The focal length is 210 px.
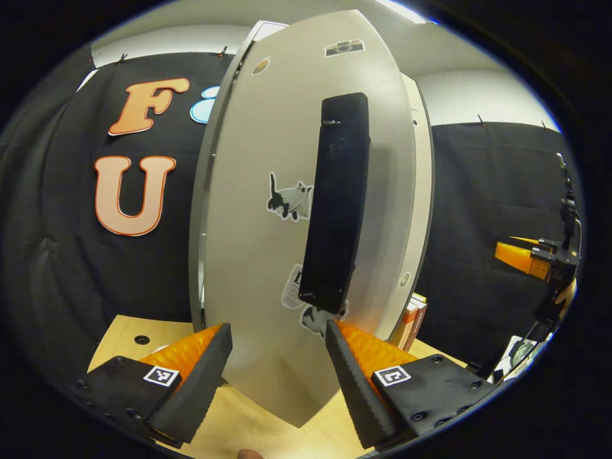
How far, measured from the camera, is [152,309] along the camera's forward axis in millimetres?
533

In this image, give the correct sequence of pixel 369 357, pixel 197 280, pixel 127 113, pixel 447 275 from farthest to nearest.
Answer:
pixel 447 275 → pixel 127 113 → pixel 197 280 → pixel 369 357

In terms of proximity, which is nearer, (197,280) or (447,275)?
(197,280)

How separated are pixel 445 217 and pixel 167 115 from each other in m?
1.37

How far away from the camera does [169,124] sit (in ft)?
1.57

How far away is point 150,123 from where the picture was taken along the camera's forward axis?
44.1 cm

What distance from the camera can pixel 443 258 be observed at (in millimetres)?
934

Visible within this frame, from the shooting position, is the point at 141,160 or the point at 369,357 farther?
the point at 141,160

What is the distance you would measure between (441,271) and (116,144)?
1.57 metres

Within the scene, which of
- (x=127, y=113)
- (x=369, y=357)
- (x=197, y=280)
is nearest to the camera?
(x=369, y=357)

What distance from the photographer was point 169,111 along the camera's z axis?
47.0cm

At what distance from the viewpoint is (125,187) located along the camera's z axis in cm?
44.0

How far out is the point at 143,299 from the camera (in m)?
0.51

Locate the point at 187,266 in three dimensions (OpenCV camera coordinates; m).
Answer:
(-0.390, 0.140, 0.583)

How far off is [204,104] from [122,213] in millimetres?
513

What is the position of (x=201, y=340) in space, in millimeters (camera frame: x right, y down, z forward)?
(-65, 83, 101)

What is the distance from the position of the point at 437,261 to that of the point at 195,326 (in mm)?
1153

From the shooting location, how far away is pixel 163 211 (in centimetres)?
52.2

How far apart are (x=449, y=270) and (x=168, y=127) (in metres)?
1.45

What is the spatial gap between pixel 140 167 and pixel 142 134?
0.460ft

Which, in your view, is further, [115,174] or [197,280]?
[115,174]

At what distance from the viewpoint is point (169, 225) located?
0.54m

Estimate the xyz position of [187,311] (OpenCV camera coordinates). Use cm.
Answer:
(-42.2, 34.5, 59.9)
